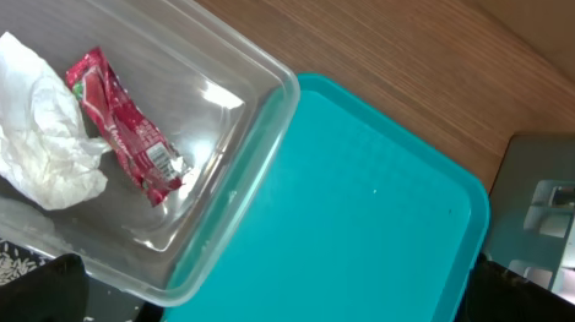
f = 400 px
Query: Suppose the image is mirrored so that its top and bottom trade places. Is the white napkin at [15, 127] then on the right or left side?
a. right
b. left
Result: b.
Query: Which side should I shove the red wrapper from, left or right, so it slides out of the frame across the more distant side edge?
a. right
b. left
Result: b.
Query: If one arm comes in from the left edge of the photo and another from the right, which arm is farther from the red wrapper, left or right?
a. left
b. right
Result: b.
